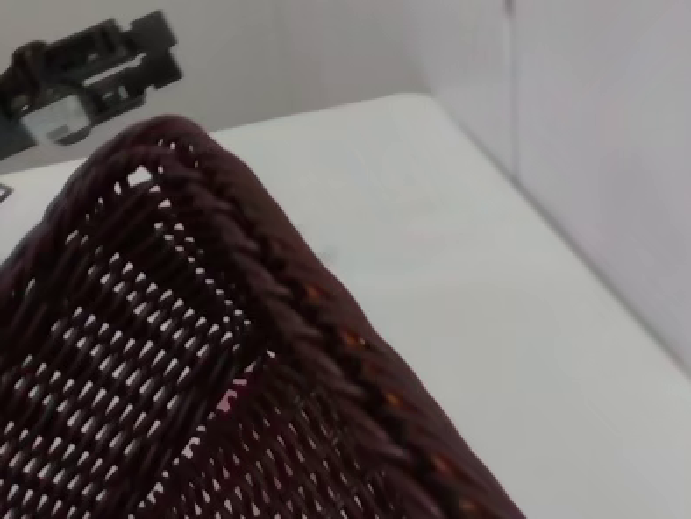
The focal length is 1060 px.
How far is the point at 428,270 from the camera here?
68.8 cm

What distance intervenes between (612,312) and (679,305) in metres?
0.063

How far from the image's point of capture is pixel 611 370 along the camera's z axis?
1.930ft

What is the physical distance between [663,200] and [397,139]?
321mm

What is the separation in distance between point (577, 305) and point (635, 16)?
0.179 m

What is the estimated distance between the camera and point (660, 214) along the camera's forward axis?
57.0cm

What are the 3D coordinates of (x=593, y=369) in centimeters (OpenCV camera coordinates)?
(13.9, 6.1, 59.1)

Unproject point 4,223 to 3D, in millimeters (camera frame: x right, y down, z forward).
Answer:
(-256, -27, 807)

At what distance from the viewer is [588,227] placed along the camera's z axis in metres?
0.664

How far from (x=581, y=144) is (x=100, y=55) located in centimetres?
28.5

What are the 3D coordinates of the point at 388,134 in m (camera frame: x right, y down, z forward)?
(0.035, -0.101, 0.859)

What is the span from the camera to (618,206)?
618mm

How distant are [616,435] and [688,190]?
0.130 metres

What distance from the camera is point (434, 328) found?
2.093 feet

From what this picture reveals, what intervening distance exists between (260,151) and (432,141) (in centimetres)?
13.7

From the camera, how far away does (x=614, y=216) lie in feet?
2.048

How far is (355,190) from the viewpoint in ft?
2.580

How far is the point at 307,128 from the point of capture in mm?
884
